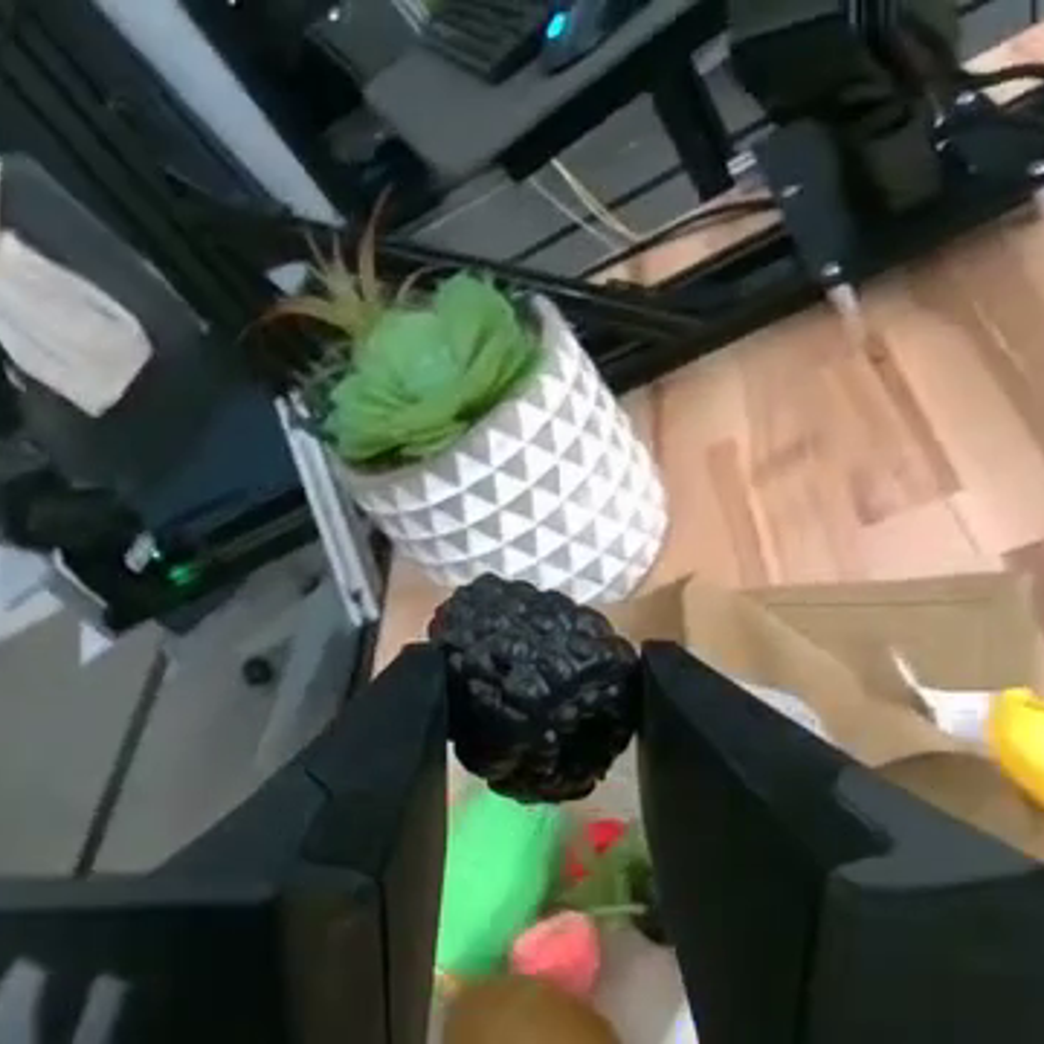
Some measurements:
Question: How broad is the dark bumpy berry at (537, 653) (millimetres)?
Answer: Looks like 26 millimetres.

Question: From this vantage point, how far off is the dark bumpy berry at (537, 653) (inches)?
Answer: Approximately 4.1 inches.

